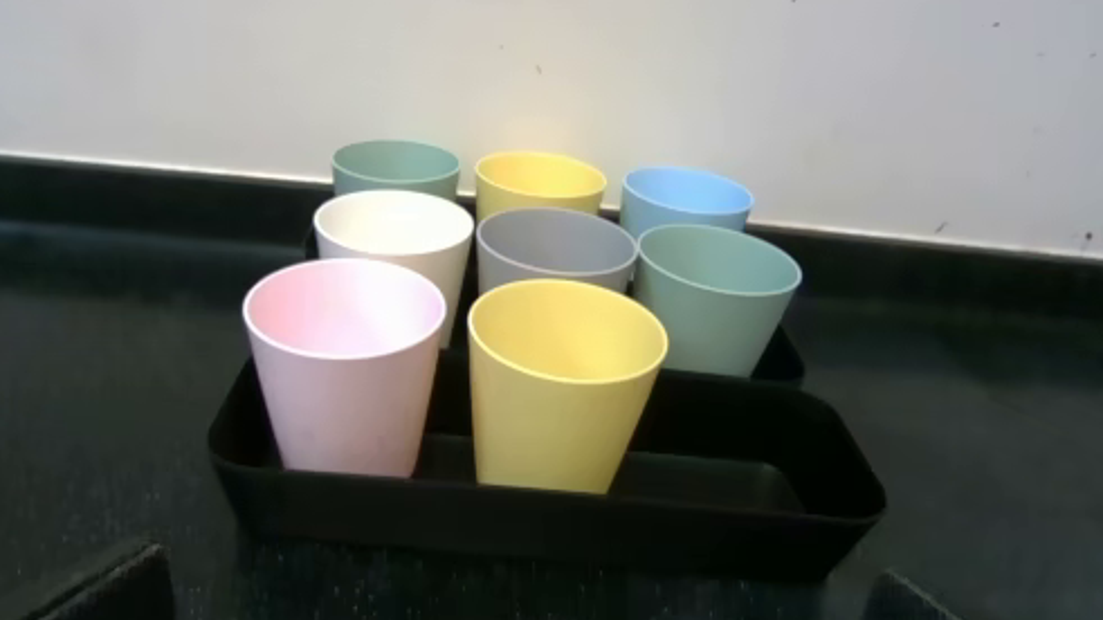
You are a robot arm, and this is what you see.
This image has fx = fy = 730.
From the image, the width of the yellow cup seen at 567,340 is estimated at 0.07 meters.
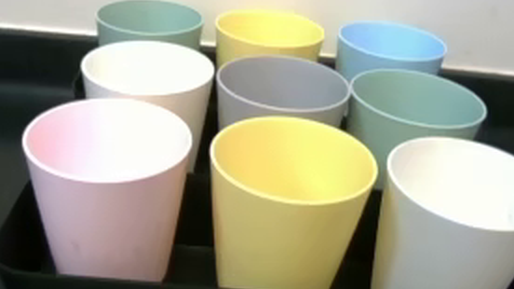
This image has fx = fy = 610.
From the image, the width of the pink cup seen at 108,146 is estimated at 0.07 meters.
